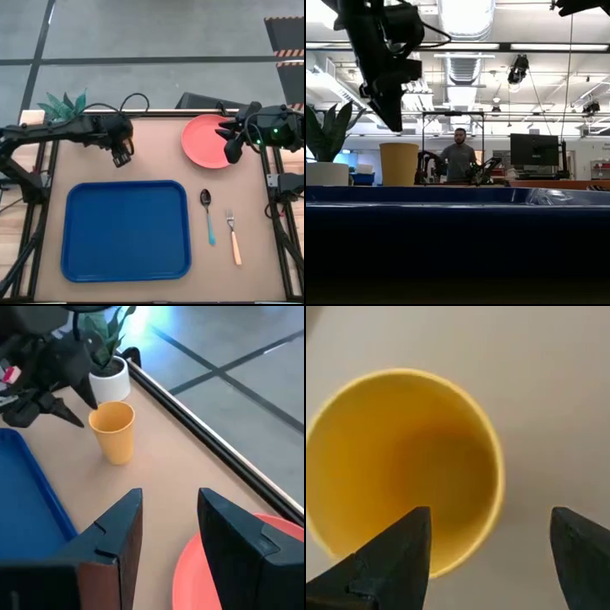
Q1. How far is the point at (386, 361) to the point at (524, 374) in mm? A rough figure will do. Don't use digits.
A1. Ninety-five millimetres.

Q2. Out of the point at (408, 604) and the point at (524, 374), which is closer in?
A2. The point at (408, 604).

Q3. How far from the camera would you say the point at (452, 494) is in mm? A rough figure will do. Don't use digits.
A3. Two hundred twenty-five millimetres.

